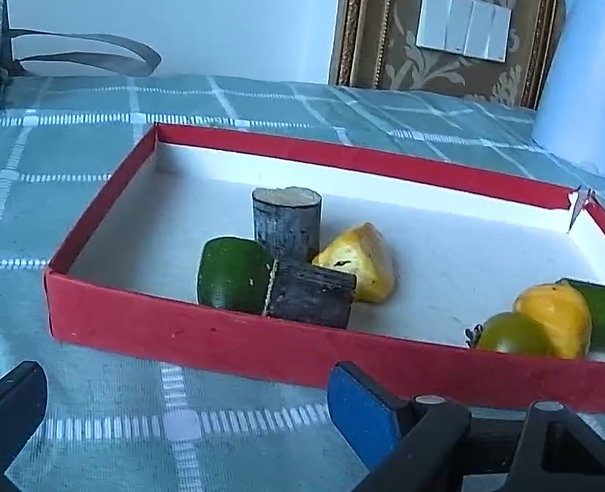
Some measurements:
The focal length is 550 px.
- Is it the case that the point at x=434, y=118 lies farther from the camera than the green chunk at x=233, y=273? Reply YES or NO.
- YES
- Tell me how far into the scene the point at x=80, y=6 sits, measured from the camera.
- Approximately 24.7 inches
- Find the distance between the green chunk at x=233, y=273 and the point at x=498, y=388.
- Approximately 4.7 inches
